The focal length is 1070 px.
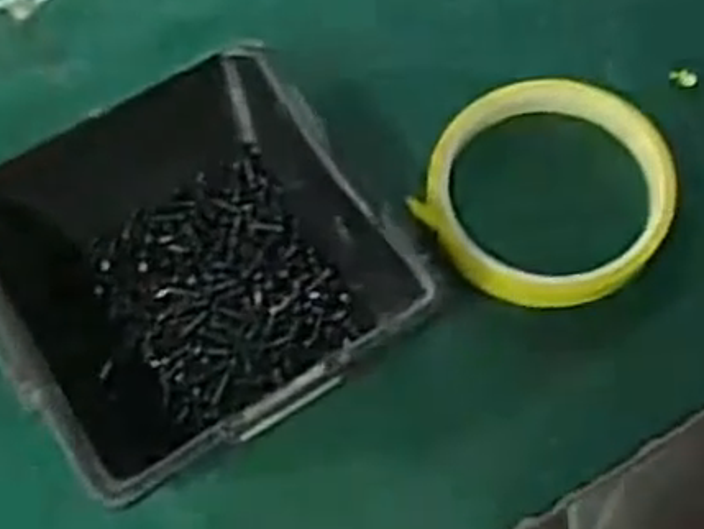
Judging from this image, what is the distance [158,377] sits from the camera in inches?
14.35

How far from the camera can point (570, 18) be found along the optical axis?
17.46 inches

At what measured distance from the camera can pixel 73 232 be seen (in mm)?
378

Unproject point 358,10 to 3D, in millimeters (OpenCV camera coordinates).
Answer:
(3, -105, 444)

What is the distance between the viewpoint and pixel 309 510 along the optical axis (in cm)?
36.7

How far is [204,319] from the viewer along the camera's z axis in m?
0.374

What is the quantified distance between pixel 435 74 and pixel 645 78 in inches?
3.32

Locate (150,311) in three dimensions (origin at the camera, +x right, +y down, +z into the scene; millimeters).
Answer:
(-69, 16, 375)

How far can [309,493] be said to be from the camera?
369 mm

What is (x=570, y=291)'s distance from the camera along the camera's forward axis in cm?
38.4

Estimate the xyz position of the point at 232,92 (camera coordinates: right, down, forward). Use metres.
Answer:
(-0.043, -0.062, 0.390)

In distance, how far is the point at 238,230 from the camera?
0.388 meters

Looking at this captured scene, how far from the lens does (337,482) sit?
36.9cm

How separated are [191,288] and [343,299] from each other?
5.4cm
